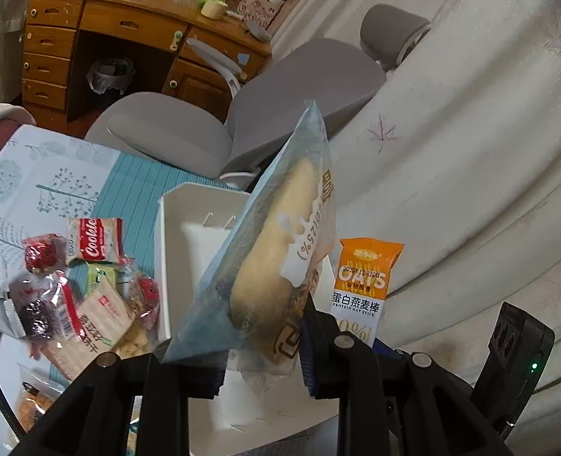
Of the point at (159,326) and the point at (242,333), the one farther from the camera is the point at (159,326).
The z-distance from the camera to the point at (85,130) is 101.1 centimetres.
The z-distance from the camera to the point at (205,99) is 102.0 centimetres.
